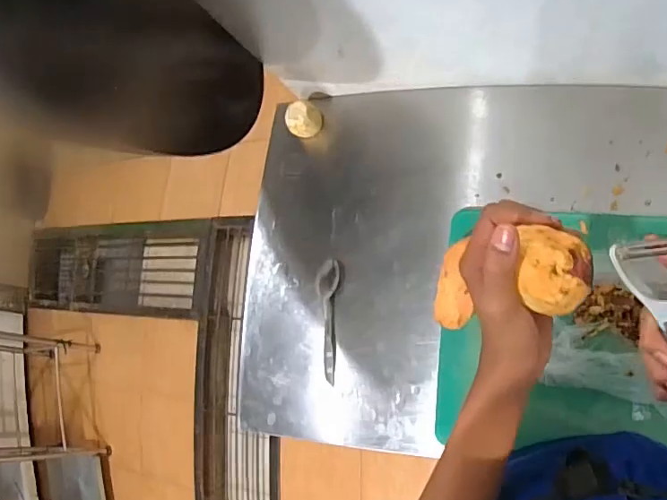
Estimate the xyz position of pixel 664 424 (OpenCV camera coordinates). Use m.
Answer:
(0.368, 0.202, 0.520)

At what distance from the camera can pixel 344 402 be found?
0.731 meters

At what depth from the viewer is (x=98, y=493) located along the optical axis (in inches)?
74.31

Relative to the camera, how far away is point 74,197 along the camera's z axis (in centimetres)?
241.5

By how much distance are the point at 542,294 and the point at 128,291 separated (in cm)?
209.6

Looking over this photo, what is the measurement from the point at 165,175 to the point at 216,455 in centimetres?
103.9

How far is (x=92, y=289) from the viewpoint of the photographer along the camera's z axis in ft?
7.897

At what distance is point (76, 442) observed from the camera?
2.054 m

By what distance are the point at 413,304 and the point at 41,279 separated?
2.448 m

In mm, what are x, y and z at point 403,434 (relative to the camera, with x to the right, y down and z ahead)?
(85, 241, 692)

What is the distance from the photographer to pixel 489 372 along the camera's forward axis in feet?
1.277

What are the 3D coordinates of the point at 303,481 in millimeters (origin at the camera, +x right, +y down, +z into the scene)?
(-124, 698, 1598)

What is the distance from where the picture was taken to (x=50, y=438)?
7.491 feet

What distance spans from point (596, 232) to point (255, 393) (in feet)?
1.730

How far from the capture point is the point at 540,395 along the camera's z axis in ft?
2.013

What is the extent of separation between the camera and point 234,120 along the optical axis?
64.6cm

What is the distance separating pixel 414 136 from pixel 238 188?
1.240 m
